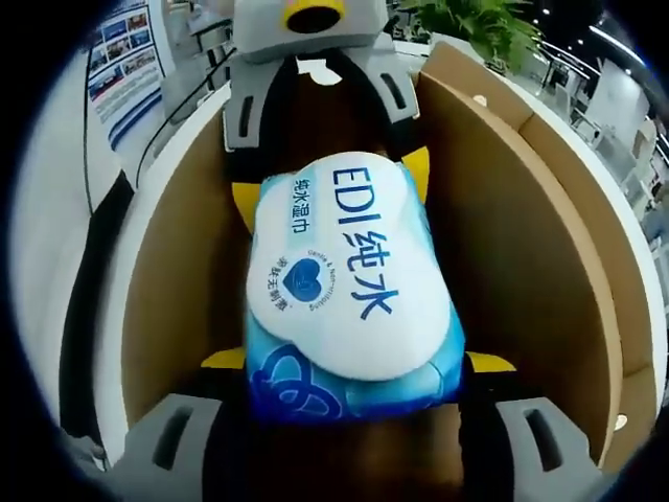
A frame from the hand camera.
1. What's the z-distance of pixel [190, 136] from the camera? Answer in a sentence.
The depth is 0.269m.
2. From where this photo was taken, how far away is pixel [185, 165]? Tell me briefly.
Close to 0.078m.
3. What is the distance between the camera and the pack at [350, 288]? Tell me briefly.
Somewhere near 0.075m.
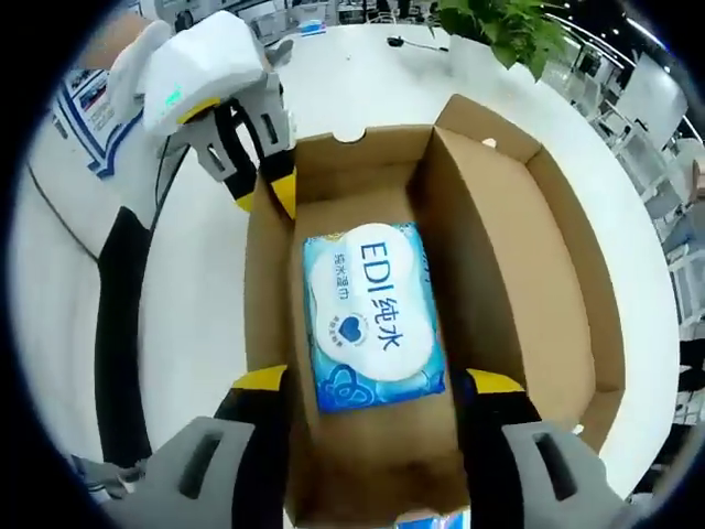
4. What's the z-distance of the cardboard shoe box at [507, 265] from the camera? Answer in a sentence.
The depth is 0.127m.
5. From where this photo was taken, how far away is the white table at [375, 77]? Tell me briefly.
Close to 0.388m.
6. What is the distance between the camera and pixel [306, 165]? Tell me briefly.
Somewhere near 0.186m.
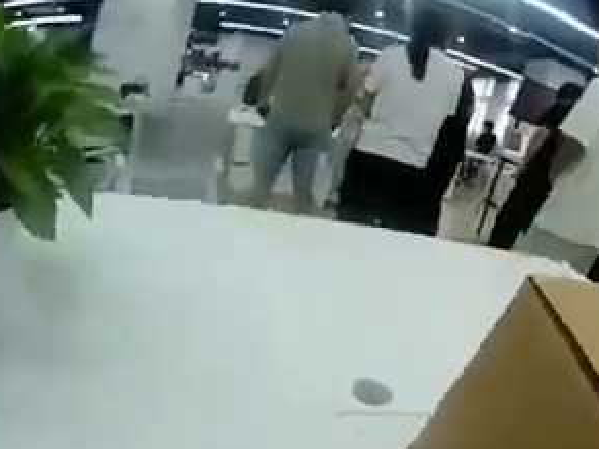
7. What's the z-distance of pixel [286, 365] from the camera? Answer in a sentence.
The depth is 0.425m.
8. From where this photo was taken, how far away is pixel [417, 419]? Tell me briefly.
Close to 0.365m.
9. What is the distance between the camera and pixel [173, 68]? Tell me briefly.
Somewhere near 5.181m.
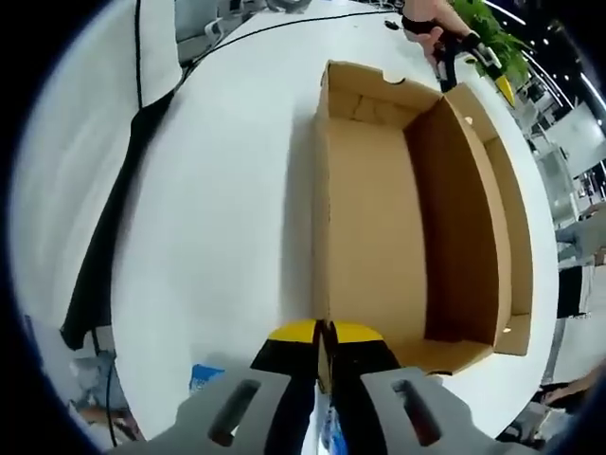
10. What's the z-distance of the open brown cardboard shoe box at [379, 208] from the camera? Answer in a sentence.
The depth is 0.209m.
11. From where this photo was taken, how far away is the round white table at [226, 189]? Tell me briefly.
Close to 0.190m.
12. What is the distance between the camera and pixel [421, 194]? Tell me briefly.
Somewhere near 0.223m.
